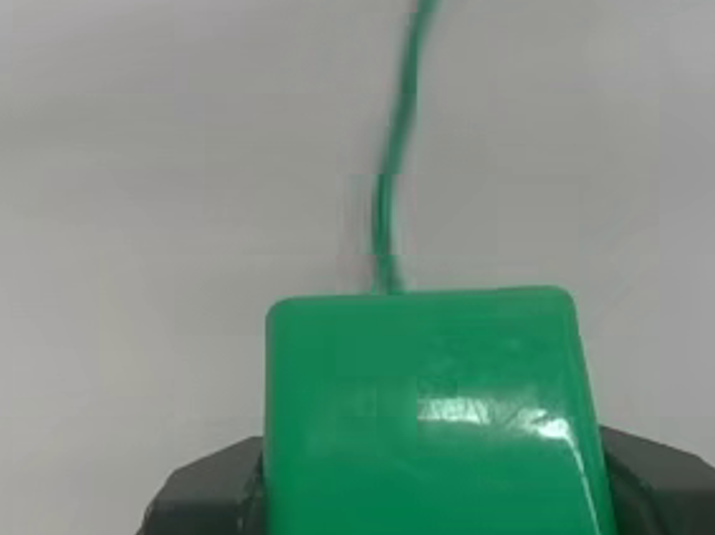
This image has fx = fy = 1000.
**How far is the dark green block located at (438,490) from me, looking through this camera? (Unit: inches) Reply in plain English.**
I'd estimate 3.0 in.

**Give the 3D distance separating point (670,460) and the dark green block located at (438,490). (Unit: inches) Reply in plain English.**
approx 0.8 in

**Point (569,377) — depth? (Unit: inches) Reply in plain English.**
Roughly 3.3 in from the viewpoint.

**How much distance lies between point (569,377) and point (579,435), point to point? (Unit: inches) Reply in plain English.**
approx 0.2 in

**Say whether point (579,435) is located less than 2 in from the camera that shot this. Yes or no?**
No.

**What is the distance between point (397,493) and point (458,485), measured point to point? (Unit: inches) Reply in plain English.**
I'd say 0.2 in.

